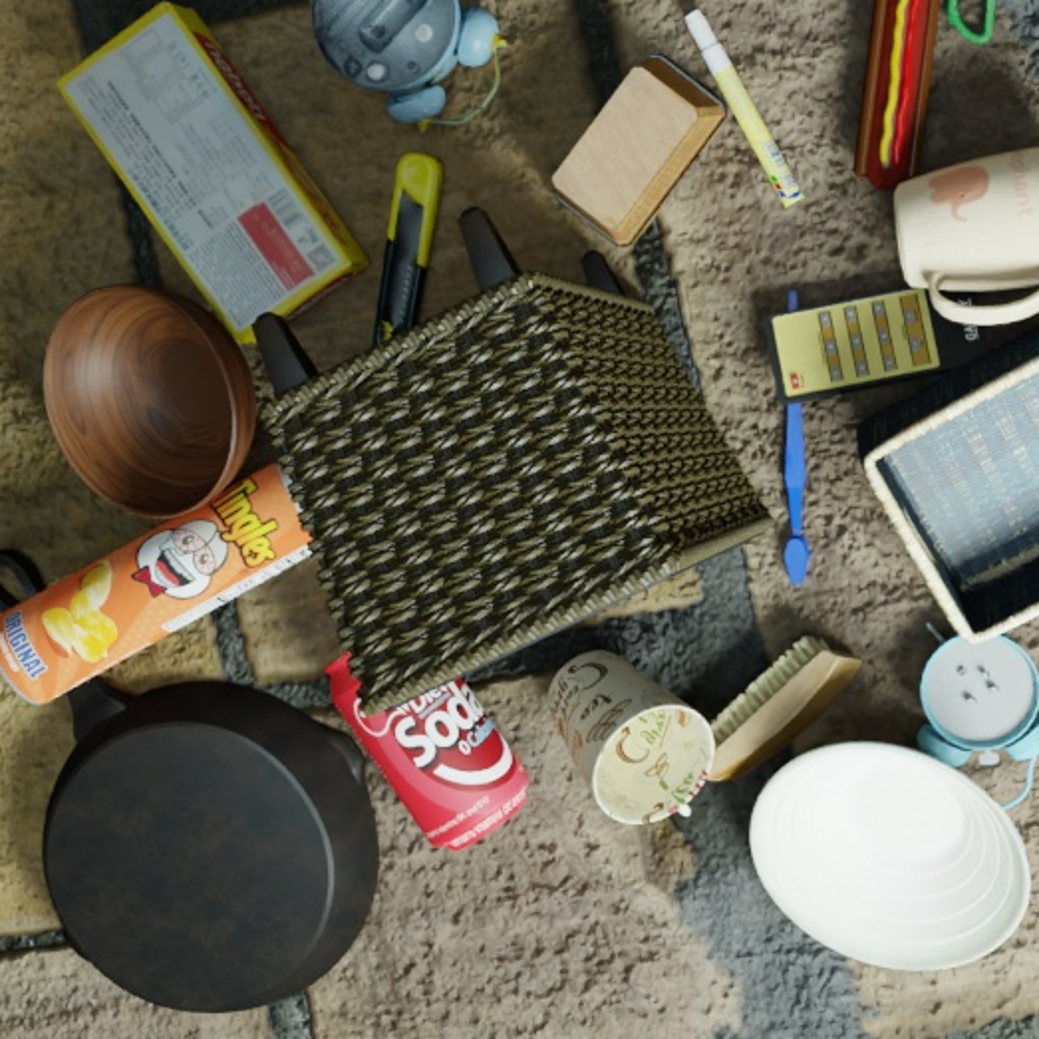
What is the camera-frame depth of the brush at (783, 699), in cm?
115.7
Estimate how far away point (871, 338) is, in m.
1.12
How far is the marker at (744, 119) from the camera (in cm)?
113.1
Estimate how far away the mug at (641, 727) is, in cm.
114.4
